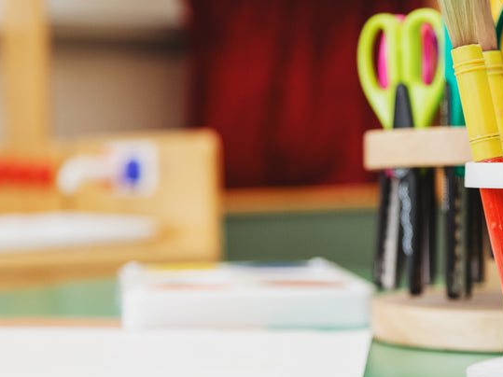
Operator: Say the depth of the scissors seen at (404,112). I need it in cm. Answer in JSON.
Robot: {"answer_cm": 82.5}
Operator: Depth estimate for the spot at pixel (319,322), please. I need it in cm. Answer in JSON.
Robot: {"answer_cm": 88.2}
Operator: Let me know the depth of the spot at pixel (426,248). I need it in cm. Answer in JSON.
Robot: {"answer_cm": 83.8}
Operator: The spot at pixel (398,146) is how far from the camera? I need it in cm. Answer in JSON.
Robot: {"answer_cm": 80.8}
Operator: Tell me the distance between the camera and the spot at pixel (484,326). I need it in cm. Answer in JSON.
Robot: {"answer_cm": 77.6}
